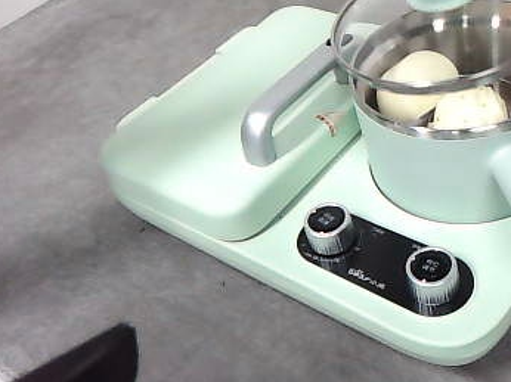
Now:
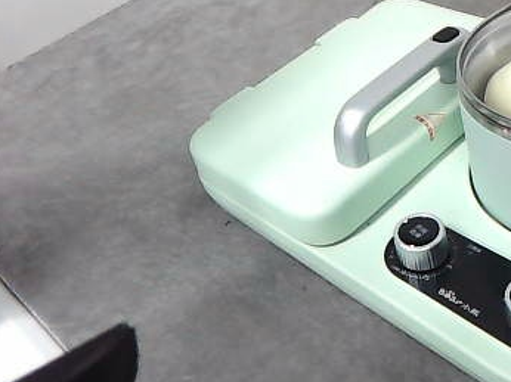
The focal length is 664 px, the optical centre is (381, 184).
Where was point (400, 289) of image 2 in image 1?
[314, 273]
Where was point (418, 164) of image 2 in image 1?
[322, 159]
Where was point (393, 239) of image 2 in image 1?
[304, 229]
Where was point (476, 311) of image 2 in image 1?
[382, 285]
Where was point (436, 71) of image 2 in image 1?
[332, 73]
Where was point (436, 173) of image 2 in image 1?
[339, 166]
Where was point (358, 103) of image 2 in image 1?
[262, 106]
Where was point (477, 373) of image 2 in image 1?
[387, 339]
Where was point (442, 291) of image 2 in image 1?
[351, 270]
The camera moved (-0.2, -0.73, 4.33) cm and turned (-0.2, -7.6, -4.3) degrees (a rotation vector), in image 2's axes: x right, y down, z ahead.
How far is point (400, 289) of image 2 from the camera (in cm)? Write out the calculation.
Match in image 1: (314, 273)
Lens distortion: small
Corrected for the turn = (314, 273) rotated by (0.2, 7.6, 4.3) degrees = (396, 268)
Shift in y = 268 - 289 = -21 px
Pixels from centre = 268 - 184 = 84 px
Depth = (focal length * move down - pixels from centre * move ahead) / shift = (664 * (-0.73) - 84 * 4.33) / (-21) = (-484.72 - 363.72) / (-21) = -848.44 / (-21) = 40.4 cm
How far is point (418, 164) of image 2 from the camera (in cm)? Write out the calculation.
Match in image 1: (322, 159)
Lens distortion: small
Corrected for the turn = (322, 159) rotated by (0.2, 7.6, 4.3) degrees = (412, 156)
Shift in y = 156 - 164 = -8 px, too small to triangulate
Depth by eye ~ 47.5 cm
